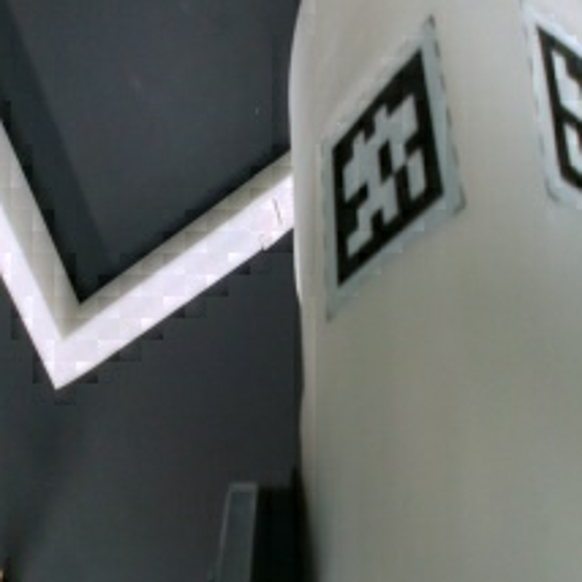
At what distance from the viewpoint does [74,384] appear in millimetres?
364

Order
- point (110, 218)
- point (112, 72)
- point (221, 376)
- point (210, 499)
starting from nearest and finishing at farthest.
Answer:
point (112, 72) < point (110, 218) < point (221, 376) < point (210, 499)

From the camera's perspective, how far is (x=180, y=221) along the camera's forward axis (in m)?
0.33

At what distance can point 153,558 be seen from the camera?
421mm

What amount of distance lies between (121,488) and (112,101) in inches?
7.93

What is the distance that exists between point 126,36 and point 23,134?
3.46 inches

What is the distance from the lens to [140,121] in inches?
12.02

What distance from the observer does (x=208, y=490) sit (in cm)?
39.9

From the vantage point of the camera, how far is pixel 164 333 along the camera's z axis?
0.35 metres

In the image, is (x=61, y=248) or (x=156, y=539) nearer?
(x=61, y=248)

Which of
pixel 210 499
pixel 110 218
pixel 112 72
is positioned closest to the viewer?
pixel 112 72

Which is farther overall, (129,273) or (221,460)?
(221,460)

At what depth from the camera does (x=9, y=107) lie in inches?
11.89

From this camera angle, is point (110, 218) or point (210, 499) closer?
point (110, 218)

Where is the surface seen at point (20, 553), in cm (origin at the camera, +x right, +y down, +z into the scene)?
(-25.8, 14.1, 41.5)

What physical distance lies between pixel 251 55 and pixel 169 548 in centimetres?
27.6

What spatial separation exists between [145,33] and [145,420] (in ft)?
0.60

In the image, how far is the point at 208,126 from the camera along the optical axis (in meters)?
0.31

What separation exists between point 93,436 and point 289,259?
0.643 feet

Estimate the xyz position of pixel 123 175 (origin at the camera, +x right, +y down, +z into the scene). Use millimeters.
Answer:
(-122, -47, 316)

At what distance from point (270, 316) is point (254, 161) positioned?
7.5cm

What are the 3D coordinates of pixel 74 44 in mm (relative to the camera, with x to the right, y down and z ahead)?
(-145, -93, 291)

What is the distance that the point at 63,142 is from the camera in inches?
12.17
